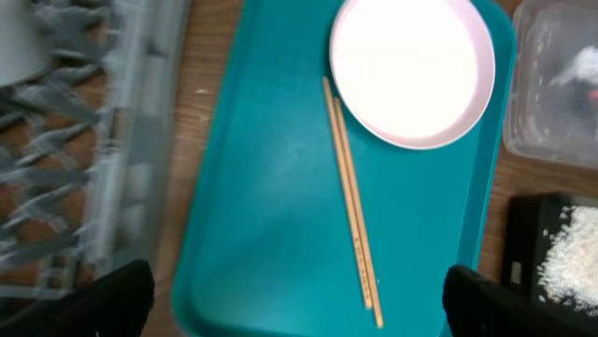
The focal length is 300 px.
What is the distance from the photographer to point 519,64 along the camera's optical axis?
0.357m

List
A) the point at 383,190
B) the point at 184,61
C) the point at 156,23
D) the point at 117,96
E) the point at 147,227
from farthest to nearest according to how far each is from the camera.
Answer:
the point at 383,190
the point at 184,61
the point at 147,227
the point at 156,23
the point at 117,96

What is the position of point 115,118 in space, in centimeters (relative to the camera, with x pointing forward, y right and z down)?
(18.9, -11.6, -3.2)

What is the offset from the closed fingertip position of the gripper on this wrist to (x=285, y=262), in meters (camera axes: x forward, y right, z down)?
(0.208, -0.013, 0.059)

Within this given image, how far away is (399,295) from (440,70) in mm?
250

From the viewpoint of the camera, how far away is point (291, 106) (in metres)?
0.310

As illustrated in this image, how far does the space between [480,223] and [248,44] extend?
1.018ft

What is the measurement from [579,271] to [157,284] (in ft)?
1.577

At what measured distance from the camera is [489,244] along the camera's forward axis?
34.9 centimetres

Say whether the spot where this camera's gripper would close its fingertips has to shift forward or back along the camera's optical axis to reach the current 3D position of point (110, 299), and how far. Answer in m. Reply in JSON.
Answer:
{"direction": "back", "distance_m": 0.021}

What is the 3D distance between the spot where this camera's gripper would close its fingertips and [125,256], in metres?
0.174

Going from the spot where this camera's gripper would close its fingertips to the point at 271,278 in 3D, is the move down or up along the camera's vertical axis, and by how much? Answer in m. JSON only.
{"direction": "down", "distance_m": 0.074}

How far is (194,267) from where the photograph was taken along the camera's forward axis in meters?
0.286

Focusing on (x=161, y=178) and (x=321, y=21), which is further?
(x=321, y=21)

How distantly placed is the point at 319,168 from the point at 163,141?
0.149 metres

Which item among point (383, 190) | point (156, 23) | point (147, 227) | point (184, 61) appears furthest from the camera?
point (383, 190)

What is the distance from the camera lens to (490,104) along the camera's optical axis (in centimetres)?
34.6

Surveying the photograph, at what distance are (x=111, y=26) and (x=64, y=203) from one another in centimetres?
16.3

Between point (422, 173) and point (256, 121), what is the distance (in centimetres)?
18.9

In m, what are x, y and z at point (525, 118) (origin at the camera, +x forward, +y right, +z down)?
(0.355, 0.267, -0.060)

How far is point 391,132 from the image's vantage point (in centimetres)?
32.3

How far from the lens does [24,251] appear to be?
196mm

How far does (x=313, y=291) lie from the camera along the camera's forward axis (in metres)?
0.307

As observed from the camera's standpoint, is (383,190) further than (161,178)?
Yes

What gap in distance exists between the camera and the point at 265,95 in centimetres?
30.6

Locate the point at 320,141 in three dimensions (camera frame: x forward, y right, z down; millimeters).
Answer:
(314, 21, -29)

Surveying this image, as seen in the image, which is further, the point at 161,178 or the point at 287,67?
the point at 287,67
